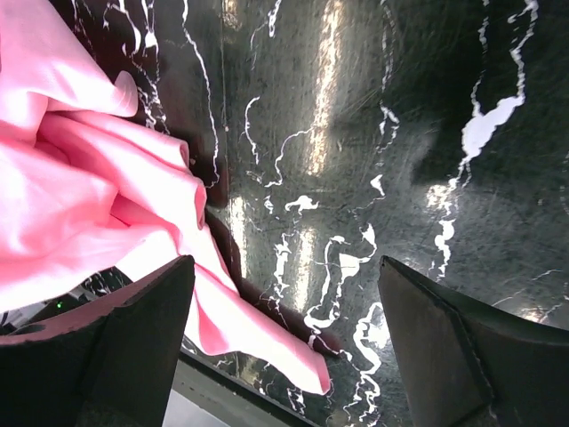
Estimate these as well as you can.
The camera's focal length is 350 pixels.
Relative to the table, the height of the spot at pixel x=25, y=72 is 2 inches.
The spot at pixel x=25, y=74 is 2 inches above the table.
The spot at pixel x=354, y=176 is 0 inches above the table.
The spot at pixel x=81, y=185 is 2 inches above the table.
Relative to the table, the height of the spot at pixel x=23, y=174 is 3 inches.
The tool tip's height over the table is 2 inches.
